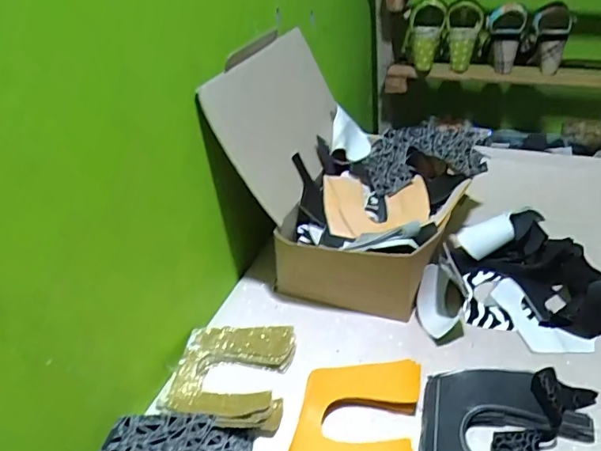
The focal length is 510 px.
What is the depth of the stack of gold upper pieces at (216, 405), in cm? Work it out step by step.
Opposite edges: (161, 402), (282, 402)
Actual span ≈ 14.5 cm
Span in the image = 282 - 161 = 121 px
Distance from the camera = focal length * actual span / span in the image = 510 * 14.5 / 121 = 61.1 cm
